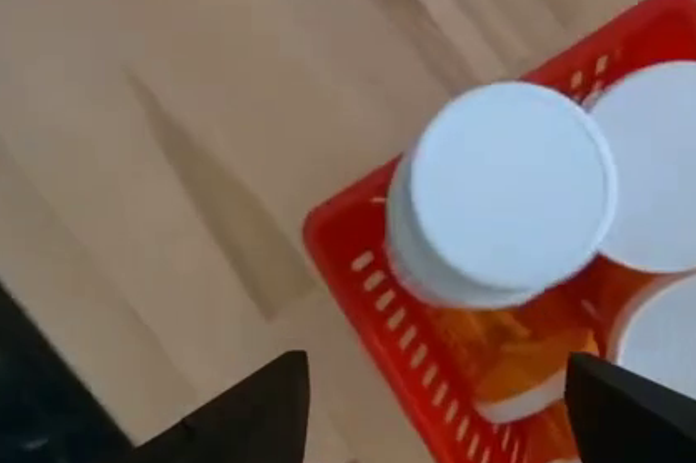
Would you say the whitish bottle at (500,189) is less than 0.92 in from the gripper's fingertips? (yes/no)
no
